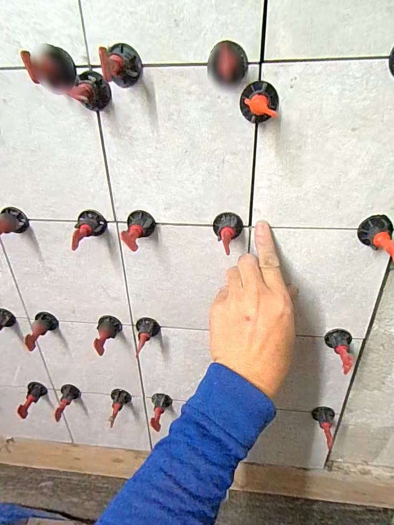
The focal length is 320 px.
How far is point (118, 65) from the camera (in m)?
0.247
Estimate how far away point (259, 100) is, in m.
0.263
